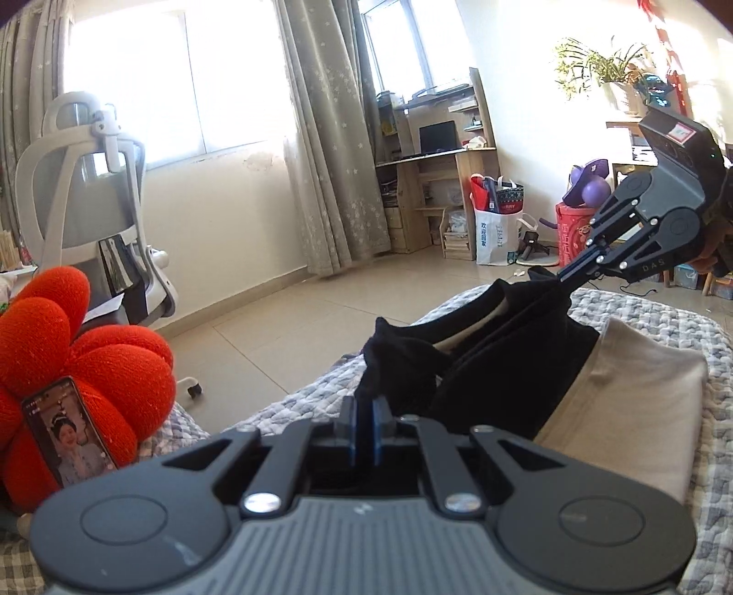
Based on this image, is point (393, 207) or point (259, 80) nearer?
point (259, 80)

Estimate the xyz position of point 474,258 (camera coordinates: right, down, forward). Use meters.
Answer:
(0.741, -0.417, 2.131)

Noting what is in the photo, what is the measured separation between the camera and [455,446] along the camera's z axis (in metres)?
0.09

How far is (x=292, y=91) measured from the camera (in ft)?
6.08

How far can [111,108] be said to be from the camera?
0.65m

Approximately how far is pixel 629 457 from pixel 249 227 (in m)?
2.36

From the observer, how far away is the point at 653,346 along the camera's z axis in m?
0.27

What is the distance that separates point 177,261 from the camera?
194.9 cm

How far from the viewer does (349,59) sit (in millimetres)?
2096

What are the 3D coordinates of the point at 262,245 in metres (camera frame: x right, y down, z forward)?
(-0.692, -0.537, 2.280)

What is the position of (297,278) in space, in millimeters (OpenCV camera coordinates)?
(-465, -320, 2447)

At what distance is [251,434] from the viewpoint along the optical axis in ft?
0.29

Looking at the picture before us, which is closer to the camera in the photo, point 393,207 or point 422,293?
point 422,293

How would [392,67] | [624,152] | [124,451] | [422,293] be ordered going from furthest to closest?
[392,67] → [422,293] → [624,152] → [124,451]

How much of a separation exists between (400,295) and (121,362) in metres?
1.59

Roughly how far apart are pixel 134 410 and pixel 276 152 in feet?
7.52

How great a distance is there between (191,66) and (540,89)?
7.315ft

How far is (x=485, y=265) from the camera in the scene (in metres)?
2.02

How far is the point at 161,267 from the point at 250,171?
4.510ft

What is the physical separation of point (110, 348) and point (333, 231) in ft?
6.76

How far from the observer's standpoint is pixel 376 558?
0.05m

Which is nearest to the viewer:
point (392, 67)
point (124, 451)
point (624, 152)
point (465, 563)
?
point (465, 563)

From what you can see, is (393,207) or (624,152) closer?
(624,152)
